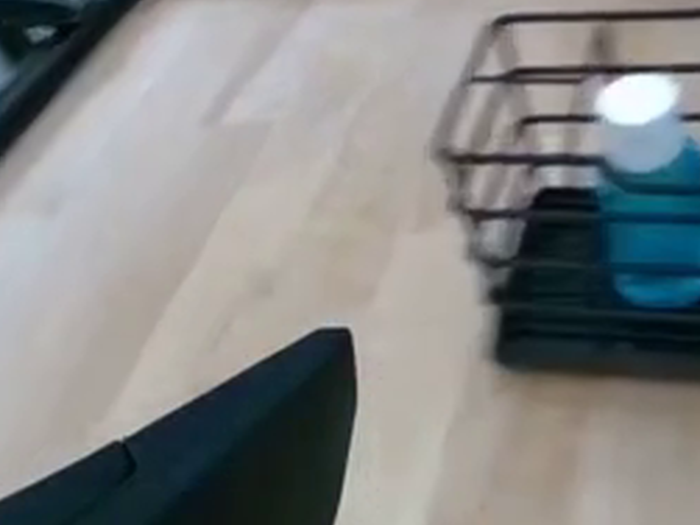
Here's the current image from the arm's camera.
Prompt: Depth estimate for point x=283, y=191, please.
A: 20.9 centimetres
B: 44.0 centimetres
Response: B

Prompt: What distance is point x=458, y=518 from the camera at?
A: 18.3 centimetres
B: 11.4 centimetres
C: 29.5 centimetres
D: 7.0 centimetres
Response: C

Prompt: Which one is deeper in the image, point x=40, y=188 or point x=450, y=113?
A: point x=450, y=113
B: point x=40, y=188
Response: B

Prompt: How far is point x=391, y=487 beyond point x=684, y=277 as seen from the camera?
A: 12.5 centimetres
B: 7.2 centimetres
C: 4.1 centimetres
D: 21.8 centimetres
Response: C

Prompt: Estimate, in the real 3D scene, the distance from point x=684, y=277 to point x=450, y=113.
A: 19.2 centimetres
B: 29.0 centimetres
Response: A

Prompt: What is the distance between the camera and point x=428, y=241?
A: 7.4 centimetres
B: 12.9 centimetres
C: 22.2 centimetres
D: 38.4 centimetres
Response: D

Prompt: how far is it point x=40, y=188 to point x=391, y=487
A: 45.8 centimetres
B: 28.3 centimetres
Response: B

